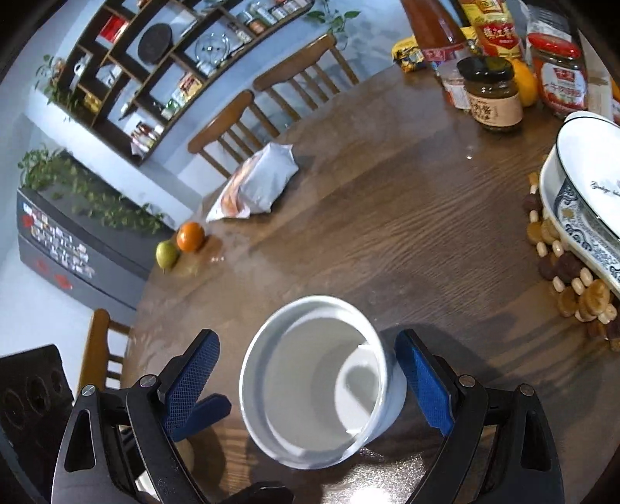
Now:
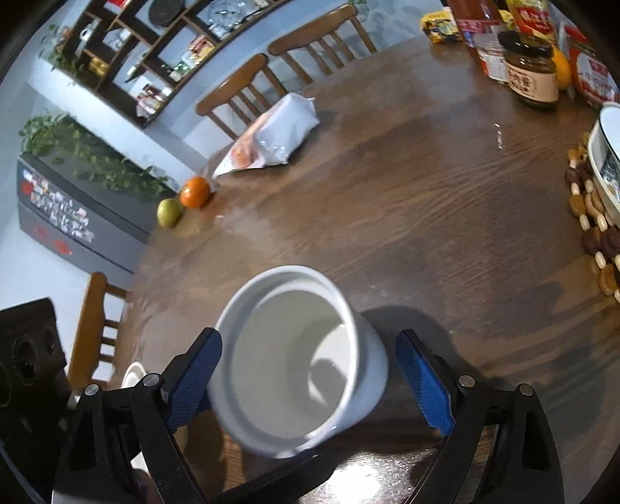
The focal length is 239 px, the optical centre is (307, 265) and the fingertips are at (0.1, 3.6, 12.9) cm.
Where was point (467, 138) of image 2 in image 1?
[436, 172]
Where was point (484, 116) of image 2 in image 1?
[452, 146]
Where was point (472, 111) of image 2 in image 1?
[441, 143]
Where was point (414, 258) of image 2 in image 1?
[377, 301]
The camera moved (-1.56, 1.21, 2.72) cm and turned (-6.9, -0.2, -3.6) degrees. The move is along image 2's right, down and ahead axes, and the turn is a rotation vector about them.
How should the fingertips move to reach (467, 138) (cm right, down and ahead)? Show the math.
In image 1: (436, 172)
Lens distortion: too large to triangulate
Depth ≈ 14.7 cm
Right of the camera ≈ 13.4 cm
Down from the camera ≈ -10.7 cm
From the fingertips = (right, down, depth) - fingertips = (13.4, -10.7, 14.7) - (0.1, 3.6, 12.9) = (13.3, -14.3, 1.8) cm
Would closing now pinch that exact spot? no
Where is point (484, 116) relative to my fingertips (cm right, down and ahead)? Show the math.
In image 1: (452, 146)
Lens distortion: too large to triangulate
Depth ≈ 14.3 cm
Right of the camera ≈ 16.3 cm
Down from the camera ≈ -13.8 cm
From the fingertips = (right, down, depth) - fingertips = (16.3, -13.8, 14.3) - (0.1, 3.6, 12.9) = (16.2, -17.4, 1.4) cm
Would closing now pinch that exact spot? no
